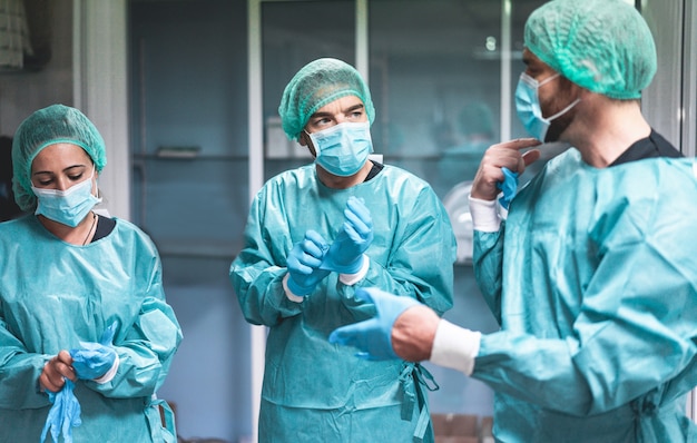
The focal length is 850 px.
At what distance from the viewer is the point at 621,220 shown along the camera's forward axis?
1324 millimetres

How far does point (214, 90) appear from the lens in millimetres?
3506

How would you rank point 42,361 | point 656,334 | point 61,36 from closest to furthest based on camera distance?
point 656,334, point 42,361, point 61,36

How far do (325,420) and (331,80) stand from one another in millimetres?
757

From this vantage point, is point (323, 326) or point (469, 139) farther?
point (469, 139)

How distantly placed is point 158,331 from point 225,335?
1.72 metres

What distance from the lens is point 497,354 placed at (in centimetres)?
130

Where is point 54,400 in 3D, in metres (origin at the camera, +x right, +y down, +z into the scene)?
(-0.60, 0.36, 1.73)

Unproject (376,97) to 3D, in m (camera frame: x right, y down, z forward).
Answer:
(0.11, -0.50, 3.43)

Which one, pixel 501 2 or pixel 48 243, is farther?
pixel 501 2

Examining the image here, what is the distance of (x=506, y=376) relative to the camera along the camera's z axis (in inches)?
51.9

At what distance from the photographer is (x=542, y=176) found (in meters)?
1.58

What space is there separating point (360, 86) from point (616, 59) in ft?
2.42

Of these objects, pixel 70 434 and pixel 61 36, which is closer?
pixel 70 434

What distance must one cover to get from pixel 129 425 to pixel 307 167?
72cm

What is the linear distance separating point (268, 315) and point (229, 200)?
5.57ft

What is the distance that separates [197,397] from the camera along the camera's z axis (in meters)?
3.64

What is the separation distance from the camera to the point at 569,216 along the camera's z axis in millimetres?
1445

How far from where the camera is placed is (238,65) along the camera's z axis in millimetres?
3473

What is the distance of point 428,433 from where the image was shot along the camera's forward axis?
1.96 meters

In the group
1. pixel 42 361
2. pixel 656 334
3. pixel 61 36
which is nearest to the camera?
pixel 656 334

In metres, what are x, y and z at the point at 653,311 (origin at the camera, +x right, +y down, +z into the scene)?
(0.46, 0.14, 1.30)

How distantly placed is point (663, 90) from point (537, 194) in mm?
1426
